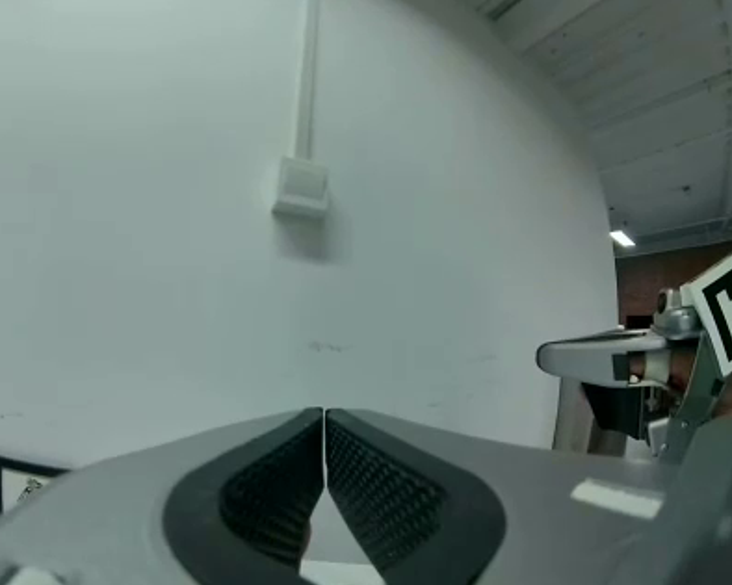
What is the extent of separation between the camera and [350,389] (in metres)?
0.49

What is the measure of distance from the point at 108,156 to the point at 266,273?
32.4 centimetres

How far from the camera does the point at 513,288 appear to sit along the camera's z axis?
786 millimetres

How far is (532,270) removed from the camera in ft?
2.81

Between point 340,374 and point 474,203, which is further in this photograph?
point 474,203

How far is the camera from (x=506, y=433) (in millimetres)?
741

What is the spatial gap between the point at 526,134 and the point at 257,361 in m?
1.24

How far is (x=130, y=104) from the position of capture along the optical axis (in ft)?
1.01

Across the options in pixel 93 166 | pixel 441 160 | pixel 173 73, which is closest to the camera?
pixel 93 166

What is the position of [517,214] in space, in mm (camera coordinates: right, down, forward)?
(488, -242, 839)

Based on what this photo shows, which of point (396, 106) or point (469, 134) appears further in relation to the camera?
point (469, 134)

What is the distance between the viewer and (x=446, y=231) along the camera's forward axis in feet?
2.14

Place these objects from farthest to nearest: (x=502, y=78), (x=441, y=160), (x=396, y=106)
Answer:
1. (x=502, y=78)
2. (x=441, y=160)
3. (x=396, y=106)

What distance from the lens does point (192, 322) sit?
0.36 metres

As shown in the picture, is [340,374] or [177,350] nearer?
[177,350]

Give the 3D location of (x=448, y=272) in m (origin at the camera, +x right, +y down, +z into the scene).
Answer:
(0.191, -0.046, 0.643)

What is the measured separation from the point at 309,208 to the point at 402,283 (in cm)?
24.3

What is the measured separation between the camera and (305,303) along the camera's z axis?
0.46 metres

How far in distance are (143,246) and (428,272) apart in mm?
536

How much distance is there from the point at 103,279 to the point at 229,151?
28.8 centimetres

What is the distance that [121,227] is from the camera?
312 millimetres

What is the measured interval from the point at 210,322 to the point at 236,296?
0.06 m

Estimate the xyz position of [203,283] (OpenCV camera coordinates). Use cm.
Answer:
(-24.2, -1.2, 37.5)
